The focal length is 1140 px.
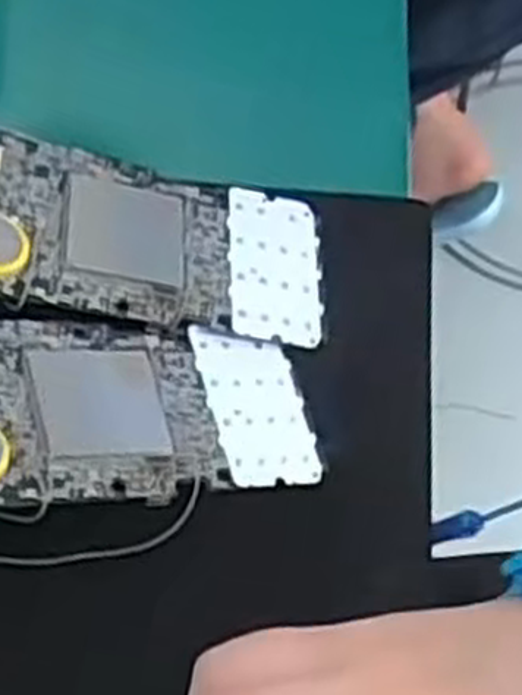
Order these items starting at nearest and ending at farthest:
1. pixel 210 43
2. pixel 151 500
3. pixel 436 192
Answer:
pixel 151 500
pixel 210 43
pixel 436 192

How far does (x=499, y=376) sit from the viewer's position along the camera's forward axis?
1255 millimetres

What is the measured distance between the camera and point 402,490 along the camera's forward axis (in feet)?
1.293

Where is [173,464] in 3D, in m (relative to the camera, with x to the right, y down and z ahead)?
(-0.028, 0.037, 0.365)

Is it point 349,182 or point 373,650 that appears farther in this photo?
point 349,182

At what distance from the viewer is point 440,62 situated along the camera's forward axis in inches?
39.48

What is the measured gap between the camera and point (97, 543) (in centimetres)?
36.2

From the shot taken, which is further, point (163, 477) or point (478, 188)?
point (478, 188)

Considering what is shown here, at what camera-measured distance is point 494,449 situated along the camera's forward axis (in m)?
1.247

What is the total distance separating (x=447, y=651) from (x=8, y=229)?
204 mm

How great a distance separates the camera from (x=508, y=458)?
1.249 meters

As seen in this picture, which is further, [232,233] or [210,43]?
[210,43]

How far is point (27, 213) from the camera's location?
1.326 ft

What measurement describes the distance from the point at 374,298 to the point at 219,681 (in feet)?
0.656

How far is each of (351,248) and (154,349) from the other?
0.094 meters

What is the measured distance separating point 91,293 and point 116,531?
0.083 meters

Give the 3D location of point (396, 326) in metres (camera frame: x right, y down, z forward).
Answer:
(0.051, -0.008, 0.433)

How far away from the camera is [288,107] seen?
2.671ft

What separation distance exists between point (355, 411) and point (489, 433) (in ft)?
2.844

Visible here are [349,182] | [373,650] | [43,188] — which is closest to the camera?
[373,650]

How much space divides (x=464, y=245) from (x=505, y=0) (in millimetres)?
352

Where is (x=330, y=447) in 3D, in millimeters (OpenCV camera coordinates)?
(24, 35, 397)

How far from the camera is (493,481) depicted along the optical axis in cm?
123.8
